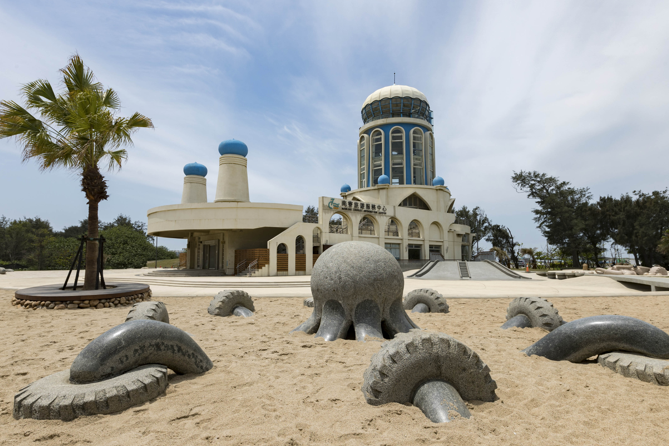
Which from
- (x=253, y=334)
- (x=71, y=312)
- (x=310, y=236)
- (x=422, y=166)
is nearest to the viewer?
(x=253, y=334)

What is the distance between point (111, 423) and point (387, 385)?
2.41 metres

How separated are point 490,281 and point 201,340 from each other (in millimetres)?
22850

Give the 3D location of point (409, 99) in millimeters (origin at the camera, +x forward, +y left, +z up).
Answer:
(44005, -8814, 14452)

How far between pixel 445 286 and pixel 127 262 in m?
40.7

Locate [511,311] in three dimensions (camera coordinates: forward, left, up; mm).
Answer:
(7828, -3713, -1877)

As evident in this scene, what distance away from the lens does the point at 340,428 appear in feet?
9.90

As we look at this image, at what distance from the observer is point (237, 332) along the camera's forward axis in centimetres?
673

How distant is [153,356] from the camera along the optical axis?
160 inches

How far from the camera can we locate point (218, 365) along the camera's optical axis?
4792 mm

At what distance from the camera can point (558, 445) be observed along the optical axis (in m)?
2.76

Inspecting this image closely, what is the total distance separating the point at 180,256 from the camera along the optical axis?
1442 inches

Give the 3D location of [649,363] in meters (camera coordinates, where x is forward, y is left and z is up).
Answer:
(4.21, -3.57, -1.60)

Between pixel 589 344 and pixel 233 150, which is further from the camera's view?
pixel 233 150

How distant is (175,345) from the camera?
423 cm

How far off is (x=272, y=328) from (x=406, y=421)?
4453 mm

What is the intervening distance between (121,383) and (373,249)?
4.09 m

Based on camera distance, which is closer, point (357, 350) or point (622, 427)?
point (622, 427)

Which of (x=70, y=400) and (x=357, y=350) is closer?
(x=70, y=400)

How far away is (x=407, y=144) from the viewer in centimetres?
4322

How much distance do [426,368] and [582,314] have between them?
805 centimetres

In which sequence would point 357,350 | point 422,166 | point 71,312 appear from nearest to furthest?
point 357,350, point 71,312, point 422,166

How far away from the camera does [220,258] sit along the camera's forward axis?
1194 inches
